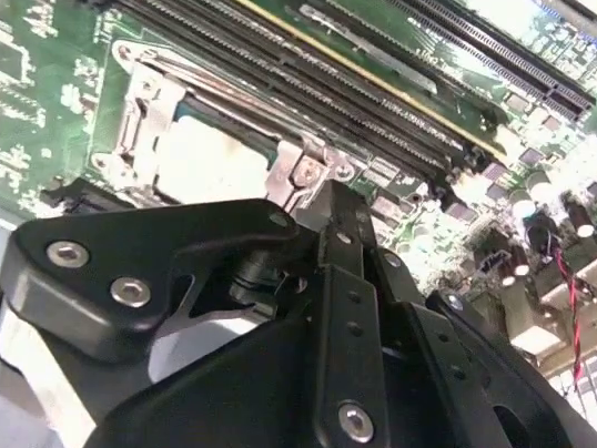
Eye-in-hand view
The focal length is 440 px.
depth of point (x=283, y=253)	10.9 cm
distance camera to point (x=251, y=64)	16.0 cm
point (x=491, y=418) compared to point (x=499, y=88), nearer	point (x=491, y=418)
